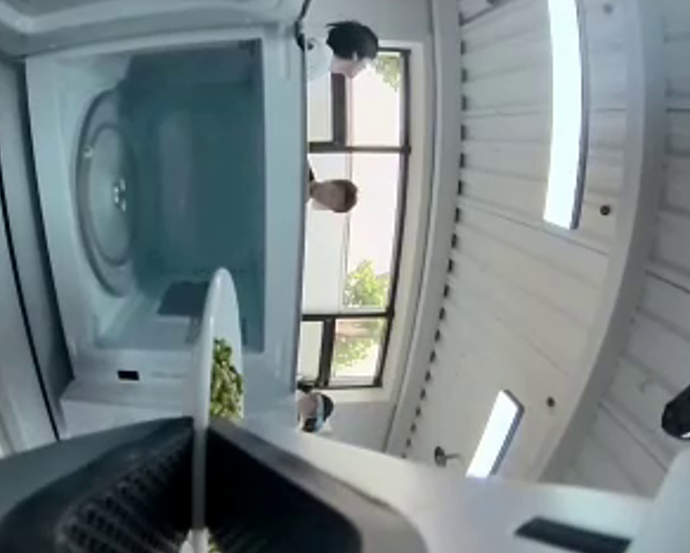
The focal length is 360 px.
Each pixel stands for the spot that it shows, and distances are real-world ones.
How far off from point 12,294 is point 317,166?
9.830 ft

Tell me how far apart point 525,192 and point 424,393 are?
220.7cm

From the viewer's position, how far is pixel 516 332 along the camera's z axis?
2.587 meters

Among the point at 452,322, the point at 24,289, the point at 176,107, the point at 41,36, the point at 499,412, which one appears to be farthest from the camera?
the point at 452,322

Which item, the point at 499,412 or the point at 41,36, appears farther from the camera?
the point at 499,412

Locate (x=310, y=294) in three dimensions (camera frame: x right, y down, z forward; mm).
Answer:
(-320, 172, 3511)

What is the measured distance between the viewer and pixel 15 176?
20.8cm

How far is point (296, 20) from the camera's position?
8.43 inches

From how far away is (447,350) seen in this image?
3.403 metres

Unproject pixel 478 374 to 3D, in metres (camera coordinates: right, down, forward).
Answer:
(1.081, 0.767, 2.990)

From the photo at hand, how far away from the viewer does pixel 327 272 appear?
3461mm

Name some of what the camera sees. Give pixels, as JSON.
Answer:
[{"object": "plate", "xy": [211, 332]}, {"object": "peas", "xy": [225, 386]}]

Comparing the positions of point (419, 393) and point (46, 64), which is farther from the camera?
point (419, 393)

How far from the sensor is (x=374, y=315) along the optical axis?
3748mm

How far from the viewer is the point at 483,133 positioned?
275.9 cm

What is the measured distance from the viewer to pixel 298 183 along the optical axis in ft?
0.858

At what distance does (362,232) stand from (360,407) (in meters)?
1.941

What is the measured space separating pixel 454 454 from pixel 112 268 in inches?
139.34
